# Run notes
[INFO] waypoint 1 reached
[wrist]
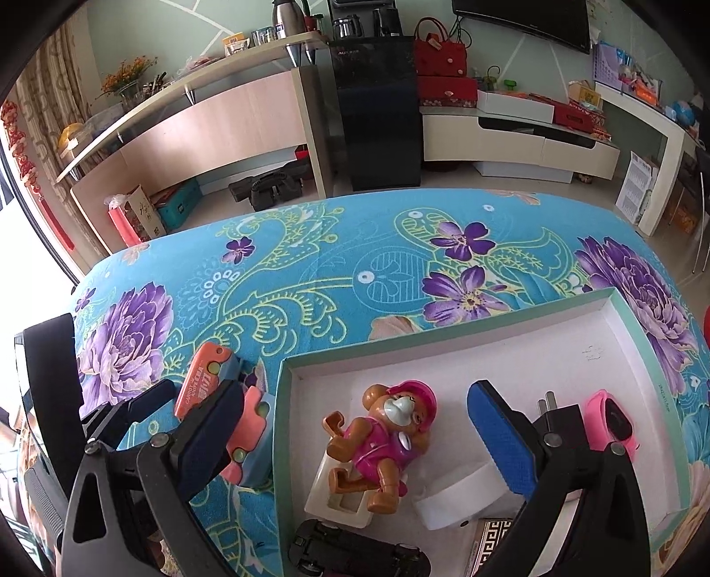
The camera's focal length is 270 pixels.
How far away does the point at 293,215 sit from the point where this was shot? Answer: 31.7 centimetres
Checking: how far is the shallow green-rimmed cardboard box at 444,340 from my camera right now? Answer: 17.7 centimetres
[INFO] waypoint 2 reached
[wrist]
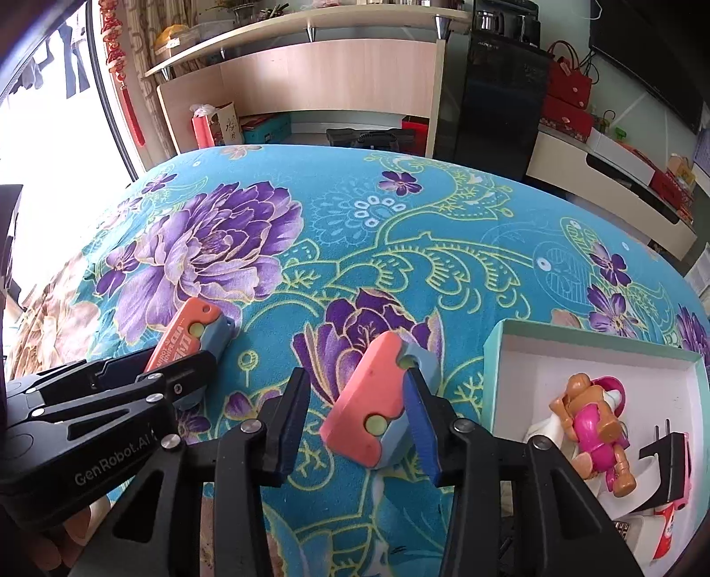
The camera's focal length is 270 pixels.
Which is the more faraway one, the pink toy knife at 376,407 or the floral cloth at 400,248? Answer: the floral cloth
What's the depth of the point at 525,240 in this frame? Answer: 20.6 centimetres
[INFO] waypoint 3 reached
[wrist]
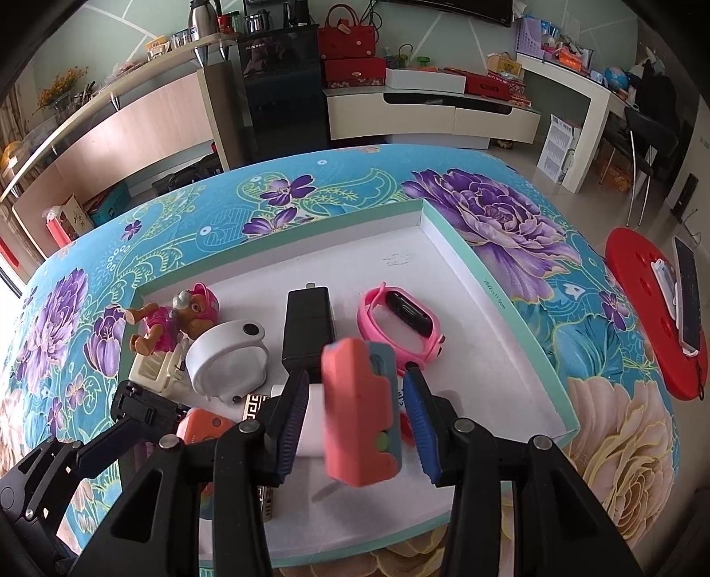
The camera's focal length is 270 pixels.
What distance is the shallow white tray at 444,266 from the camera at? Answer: 22.5 centimetres
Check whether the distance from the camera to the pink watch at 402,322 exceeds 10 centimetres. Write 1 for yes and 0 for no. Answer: 1
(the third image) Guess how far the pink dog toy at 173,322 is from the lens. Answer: 15.2 centimetres
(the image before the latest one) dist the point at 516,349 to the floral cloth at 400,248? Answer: 11.3 centimetres
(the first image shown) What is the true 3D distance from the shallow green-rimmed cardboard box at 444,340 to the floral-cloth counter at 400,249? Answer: 11.4 centimetres
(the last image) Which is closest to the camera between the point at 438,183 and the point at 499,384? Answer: the point at 499,384
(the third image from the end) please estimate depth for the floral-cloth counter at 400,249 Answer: 25.8 centimetres
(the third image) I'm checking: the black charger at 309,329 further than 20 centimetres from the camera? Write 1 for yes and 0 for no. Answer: 0
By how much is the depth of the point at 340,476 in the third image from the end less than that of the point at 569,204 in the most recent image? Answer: 95.1 centimetres
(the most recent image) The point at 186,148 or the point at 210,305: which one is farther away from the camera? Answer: the point at 186,148
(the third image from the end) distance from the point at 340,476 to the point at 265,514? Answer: 8.5 centimetres
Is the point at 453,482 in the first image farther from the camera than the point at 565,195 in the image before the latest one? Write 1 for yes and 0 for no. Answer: 0
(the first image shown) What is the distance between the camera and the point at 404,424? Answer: 12.6 centimetres
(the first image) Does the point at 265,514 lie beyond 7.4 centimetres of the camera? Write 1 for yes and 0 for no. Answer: 1
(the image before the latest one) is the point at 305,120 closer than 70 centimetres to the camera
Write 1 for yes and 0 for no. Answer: 0
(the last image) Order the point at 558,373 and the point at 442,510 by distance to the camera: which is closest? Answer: the point at 442,510
